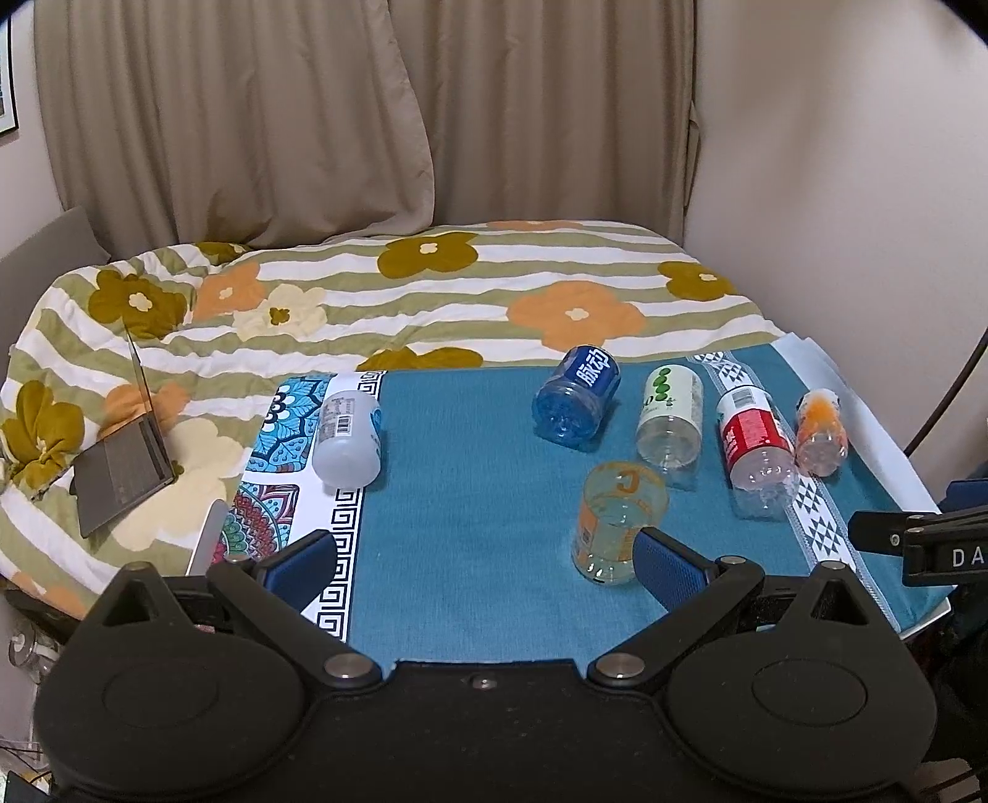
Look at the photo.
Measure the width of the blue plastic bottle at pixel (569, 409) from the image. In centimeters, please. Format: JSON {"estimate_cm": 5.8}
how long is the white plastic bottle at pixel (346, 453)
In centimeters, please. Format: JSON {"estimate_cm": 8.6}
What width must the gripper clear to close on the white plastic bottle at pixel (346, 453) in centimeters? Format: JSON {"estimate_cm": 5.5}
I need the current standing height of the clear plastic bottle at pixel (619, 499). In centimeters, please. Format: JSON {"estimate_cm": 8.0}
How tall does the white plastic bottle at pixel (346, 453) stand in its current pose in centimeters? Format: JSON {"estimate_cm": 5.8}
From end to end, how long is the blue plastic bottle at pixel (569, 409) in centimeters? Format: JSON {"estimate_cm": 10.0}
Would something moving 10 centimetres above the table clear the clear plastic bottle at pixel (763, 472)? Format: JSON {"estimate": true}
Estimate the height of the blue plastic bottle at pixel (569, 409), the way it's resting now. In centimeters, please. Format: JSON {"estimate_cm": 6.1}
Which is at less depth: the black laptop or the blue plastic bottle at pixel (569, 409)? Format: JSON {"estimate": "blue plastic bottle"}
